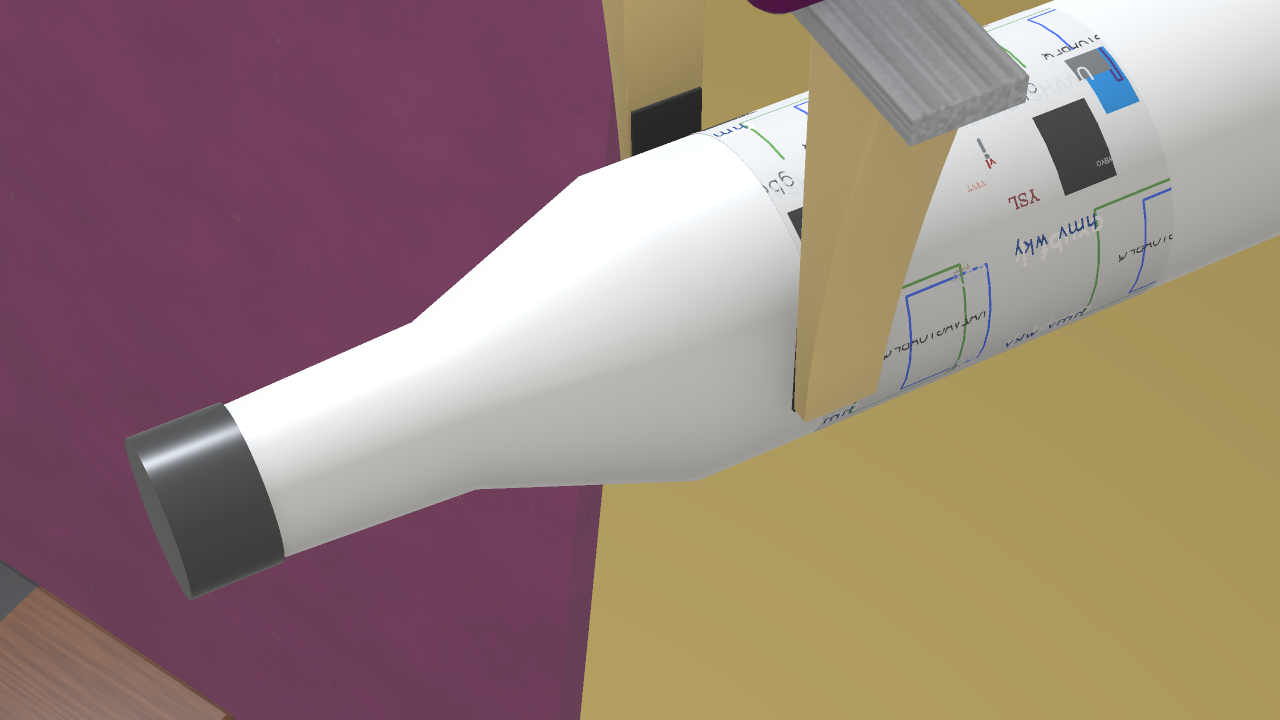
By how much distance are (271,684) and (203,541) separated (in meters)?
0.91

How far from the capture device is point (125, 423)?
3.823ft

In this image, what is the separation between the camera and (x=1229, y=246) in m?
0.45

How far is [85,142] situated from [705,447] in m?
0.66

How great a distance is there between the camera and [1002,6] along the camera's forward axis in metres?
2.00

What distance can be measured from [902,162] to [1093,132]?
0.277 ft

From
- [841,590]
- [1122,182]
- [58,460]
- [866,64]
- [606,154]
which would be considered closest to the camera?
[866,64]

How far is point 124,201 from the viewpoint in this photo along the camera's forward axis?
3.342ft

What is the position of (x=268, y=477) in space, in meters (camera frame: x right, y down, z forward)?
(-0.062, 0.020, 0.387)

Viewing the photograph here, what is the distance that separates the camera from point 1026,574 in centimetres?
162.6

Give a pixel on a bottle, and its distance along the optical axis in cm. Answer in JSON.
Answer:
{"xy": [705, 293], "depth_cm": 39.7}

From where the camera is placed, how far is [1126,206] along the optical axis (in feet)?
1.39

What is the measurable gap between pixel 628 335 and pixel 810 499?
1.27m

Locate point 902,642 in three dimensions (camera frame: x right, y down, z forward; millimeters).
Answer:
(180, 194, 1583)

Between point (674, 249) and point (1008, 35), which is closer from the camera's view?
point (674, 249)

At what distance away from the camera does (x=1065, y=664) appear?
1.58 meters

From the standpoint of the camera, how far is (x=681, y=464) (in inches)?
16.18

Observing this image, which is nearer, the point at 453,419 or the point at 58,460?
the point at 453,419
